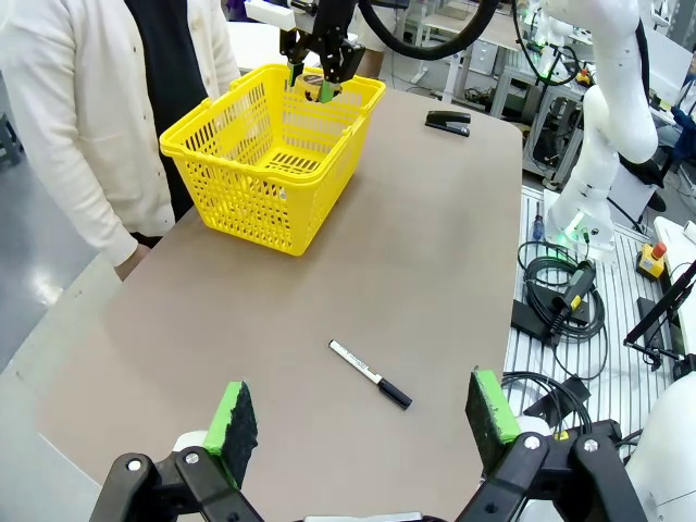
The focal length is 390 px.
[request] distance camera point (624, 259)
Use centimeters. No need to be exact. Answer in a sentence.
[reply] The depth of point (624, 259) is 91 cm.
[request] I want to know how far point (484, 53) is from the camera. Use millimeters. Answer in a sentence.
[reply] The camera sees point (484, 53) at a depth of 3031 mm.
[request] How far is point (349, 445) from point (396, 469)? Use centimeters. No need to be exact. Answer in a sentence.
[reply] A string stretched from point (349, 445) to point (396, 469) would measure 6 cm.
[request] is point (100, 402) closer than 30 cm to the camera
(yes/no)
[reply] no
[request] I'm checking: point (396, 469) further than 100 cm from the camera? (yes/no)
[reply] no
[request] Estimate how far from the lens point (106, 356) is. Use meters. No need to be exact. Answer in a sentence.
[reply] Point (106, 356) lies at roughly 0.49 m from the camera.
